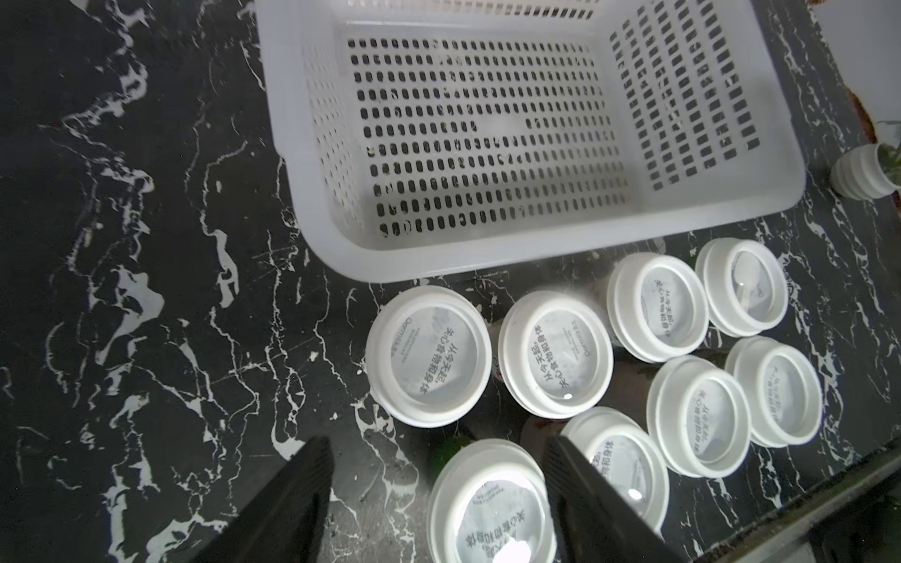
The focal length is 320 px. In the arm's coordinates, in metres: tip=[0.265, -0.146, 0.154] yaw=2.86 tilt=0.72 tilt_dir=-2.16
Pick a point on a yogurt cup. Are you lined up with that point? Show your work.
Yogurt cup: at (427, 343)
Where the gripper would land if it went straight down: (405, 410)
Offset right in the image: about 0.014 m
Offset up in the image: about 0.032 m
Image right, in the arm's axes = (cos(yaw), sin(yaw)) = (cos(2.86), sin(2.86)) = (-0.961, 0.278)
Image up, in the arm's axes = (-sin(yaw), cos(yaw)) = (-0.278, -0.961)
Move = offset right * image right + offset up * image up = 0.014 * (-0.961, 0.278) + 0.032 * (-0.278, -0.961) = (-0.022, -0.027) m
Target = tip + move = (0.265, -0.146) + (-0.022, -0.027) = (0.243, -0.173) m
Length of the move = sqrt((-0.022)^2 + (-0.027)^2) = 0.035 m
Lined up (within 0.02 m)? 0.035 >= 0.02, so no
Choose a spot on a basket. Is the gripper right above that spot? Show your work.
Basket: at (486, 133)
Where the gripper would land if it went straight down: (405, 410)
Offset right in the image: about 0.077 m
Offset up in the image: about 0.204 m
Image right, in the arm's axes = (cos(yaw), sin(yaw)) = (cos(2.86), sin(2.86)) = (-0.961, 0.278)
Image up, in the arm's axes = (-sin(yaw), cos(yaw)) = (-0.278, -0.961)
Move = offset right * image right + offset up * image up = 0.077 * (-0.961, 0.278) + 0.204 * (-0.278, -0.961) = (-0.131, -0.175) m
Target = tip + move = (0.265, -0.146) + (-0.131, -0.175) = (0.134, -0.321) m
Length of the move = sqrt((-0.131)^2 + (-0.175)^2) = 0.219 m
Lined up (within 0.02 m)? 0.219 >= 0.02, so no
